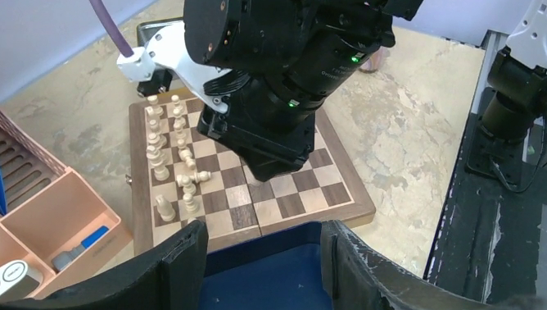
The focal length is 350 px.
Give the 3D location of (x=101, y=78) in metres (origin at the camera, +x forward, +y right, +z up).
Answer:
(0.644, -0.306, 0.136)

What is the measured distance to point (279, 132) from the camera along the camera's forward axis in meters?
0.29

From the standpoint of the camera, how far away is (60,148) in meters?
0.54

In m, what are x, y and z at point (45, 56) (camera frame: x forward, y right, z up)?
(0.676, -0.425, 0.182)

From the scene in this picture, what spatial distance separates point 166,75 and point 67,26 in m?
0.57

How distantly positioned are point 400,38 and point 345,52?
56.8 centimetres

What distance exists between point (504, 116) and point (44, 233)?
599 millimetres

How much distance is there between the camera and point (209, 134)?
0.28 metres

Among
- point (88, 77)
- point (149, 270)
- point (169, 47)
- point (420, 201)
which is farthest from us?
point (88, 77)

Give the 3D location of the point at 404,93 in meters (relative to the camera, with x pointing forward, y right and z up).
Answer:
(0.600, 0.225, 0.106)

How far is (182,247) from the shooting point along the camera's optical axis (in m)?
0.11

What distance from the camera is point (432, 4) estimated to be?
724mm

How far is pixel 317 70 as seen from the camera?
23.0 centimetres

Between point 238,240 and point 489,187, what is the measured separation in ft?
1.12

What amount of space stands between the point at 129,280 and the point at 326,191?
0.37 meters

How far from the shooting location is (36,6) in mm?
636

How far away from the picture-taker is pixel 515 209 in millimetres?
435

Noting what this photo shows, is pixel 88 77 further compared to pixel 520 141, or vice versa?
pixel 88 77

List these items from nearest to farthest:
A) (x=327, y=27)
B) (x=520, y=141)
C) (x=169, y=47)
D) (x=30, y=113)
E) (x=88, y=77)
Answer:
1. (x=327, y=27)
2. (x=169, y=47)
3. (x=520, y=141)
4. (x=30, y=113)
5. (x=88, y=77)

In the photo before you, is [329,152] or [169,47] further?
[329,152]

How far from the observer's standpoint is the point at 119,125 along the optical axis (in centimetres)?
56.4

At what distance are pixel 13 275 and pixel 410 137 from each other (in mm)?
523

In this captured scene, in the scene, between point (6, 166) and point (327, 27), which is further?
point (6, 166)
